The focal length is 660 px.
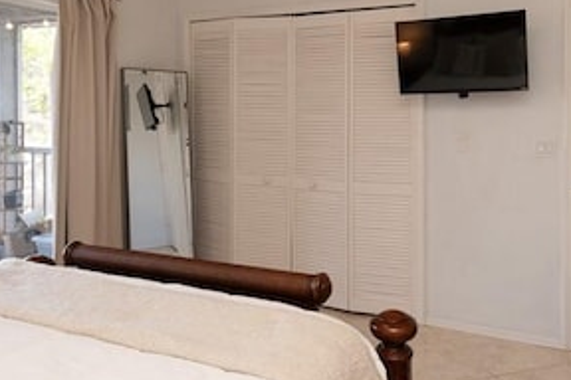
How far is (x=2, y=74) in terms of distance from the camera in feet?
13.3

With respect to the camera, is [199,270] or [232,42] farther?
[232,42]

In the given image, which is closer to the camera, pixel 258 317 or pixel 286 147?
pixel 258 317

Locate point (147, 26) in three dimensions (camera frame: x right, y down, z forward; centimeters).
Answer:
(-95, -111, 460)

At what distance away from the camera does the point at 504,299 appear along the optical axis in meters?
3.97

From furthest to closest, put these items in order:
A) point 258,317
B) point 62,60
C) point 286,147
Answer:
point 286,147
point 62,60
point 258,317

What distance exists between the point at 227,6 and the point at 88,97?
1.32m

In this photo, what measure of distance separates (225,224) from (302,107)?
1043mm

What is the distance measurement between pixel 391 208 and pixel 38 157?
2265mm

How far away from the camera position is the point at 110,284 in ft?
6.96

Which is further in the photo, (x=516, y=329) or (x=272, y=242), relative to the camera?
(x=272, y=242)

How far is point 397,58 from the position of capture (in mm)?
4129

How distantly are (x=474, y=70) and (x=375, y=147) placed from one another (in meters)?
0.79

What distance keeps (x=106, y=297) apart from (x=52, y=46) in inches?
96.1

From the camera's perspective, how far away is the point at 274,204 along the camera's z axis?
15.3 ft

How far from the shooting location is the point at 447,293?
4.15m

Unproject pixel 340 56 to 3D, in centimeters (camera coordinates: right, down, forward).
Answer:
(36, -87, 437)

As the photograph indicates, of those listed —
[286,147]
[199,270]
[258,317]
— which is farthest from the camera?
[286,147]

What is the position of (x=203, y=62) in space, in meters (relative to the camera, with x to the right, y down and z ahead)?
(-0.60, -0.92, 4.84)

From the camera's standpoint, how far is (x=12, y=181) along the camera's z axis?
164 inches

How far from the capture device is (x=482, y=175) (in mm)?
4000

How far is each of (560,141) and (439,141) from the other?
702mm

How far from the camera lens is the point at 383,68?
423 cm
